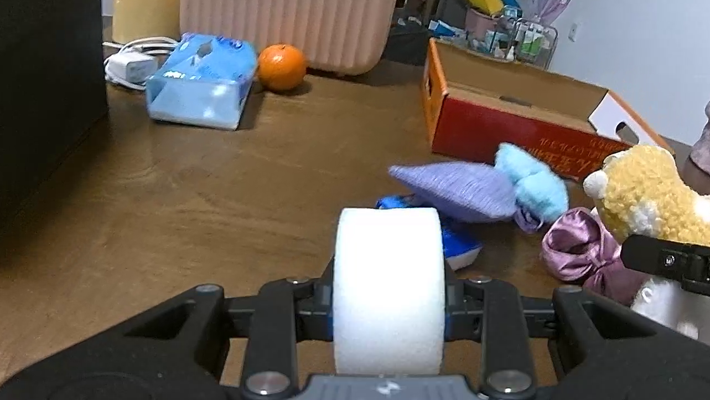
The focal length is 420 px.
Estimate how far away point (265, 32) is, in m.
0.538
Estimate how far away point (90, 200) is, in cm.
28.0
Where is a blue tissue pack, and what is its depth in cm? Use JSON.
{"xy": [203, 84], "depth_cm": 38.3}
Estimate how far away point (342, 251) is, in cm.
10.8
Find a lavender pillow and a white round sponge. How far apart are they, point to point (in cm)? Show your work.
Lavender pillow: at (464, 191), depth: about 29.8 cm
White round sponge: at (387, 314), depth: about 9.8 cm
Gap in the image plane: about 5.7 cm
Depth gap = 29.8 - 9.8 = 20.0 cm
Total distance = sqrt(gap in the image plane^2 + depth gap^2) = sqrt(5.7^2 + 20.0^2) = 20.8 cm
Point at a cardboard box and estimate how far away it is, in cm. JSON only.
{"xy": [461, 109], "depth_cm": 43.1}
